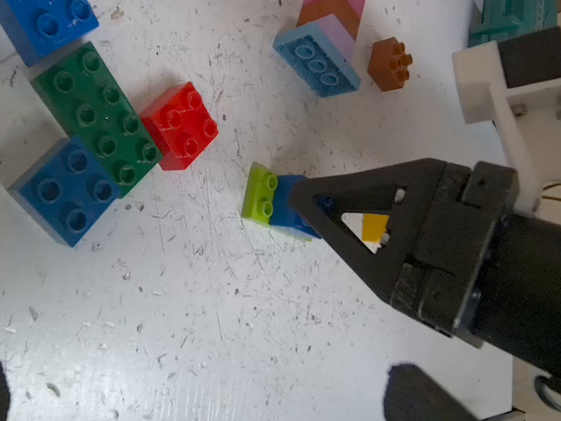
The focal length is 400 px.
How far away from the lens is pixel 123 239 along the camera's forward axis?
186mm

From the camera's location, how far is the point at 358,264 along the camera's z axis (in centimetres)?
20.9

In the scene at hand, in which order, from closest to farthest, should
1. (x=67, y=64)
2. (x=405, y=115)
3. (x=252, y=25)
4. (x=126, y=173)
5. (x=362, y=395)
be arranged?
1. (x=67, y=64)
2. (x=126, y=173)
3. (x=252, y=25)
4. (x=362, y=395)
5. (x=405, y=115)

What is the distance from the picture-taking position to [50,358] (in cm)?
16.2

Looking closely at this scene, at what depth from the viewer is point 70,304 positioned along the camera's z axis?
0.168m

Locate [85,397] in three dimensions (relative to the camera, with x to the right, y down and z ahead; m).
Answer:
(-0.090, 0.080, 0.176)

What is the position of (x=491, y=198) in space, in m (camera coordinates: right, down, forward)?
(0.080, -0.006, 0.177)

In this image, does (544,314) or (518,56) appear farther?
(518,56)

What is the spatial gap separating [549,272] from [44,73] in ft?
0.704

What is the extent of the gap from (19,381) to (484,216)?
0.198 m

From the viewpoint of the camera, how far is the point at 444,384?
0.496m

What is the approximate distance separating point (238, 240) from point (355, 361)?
0.165 m

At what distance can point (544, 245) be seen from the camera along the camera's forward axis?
7.21 inches

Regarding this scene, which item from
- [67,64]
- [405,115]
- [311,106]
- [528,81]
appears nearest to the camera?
[67,64]

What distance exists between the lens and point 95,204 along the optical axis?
155 mm

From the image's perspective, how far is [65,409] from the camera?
16.9 cm

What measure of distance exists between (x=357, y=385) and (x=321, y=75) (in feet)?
0.768

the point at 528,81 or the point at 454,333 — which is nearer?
the point at 454,333

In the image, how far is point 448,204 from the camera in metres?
0.181

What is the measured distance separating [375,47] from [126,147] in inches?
10.85

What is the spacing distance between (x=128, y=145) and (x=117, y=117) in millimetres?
14

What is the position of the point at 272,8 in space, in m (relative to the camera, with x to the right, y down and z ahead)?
(-0.007, -0.133, 0.267)

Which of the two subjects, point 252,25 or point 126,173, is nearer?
point 126,173
